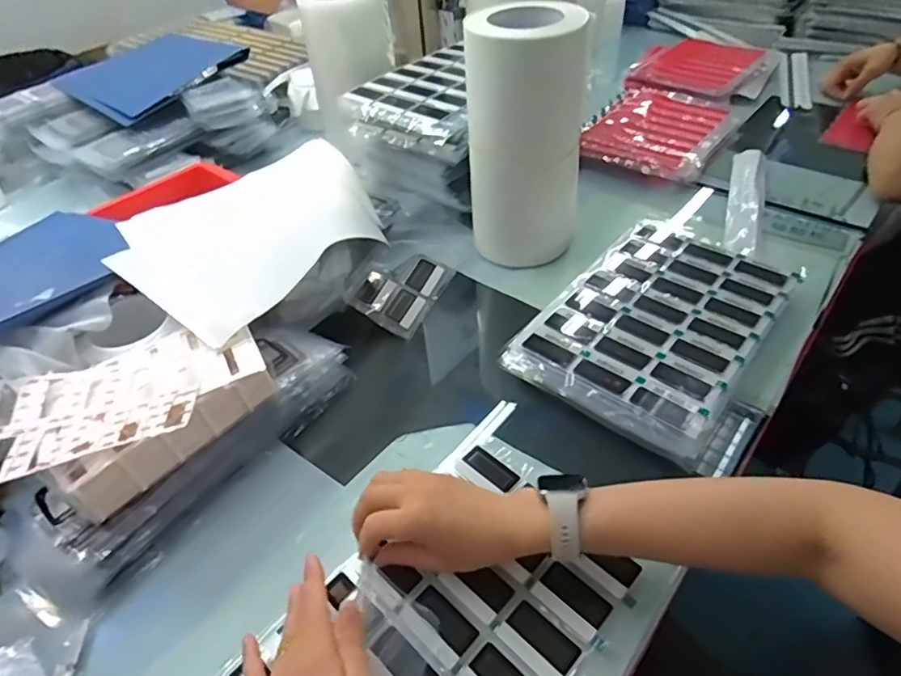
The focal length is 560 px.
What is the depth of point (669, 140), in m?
0.91
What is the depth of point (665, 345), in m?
0.60
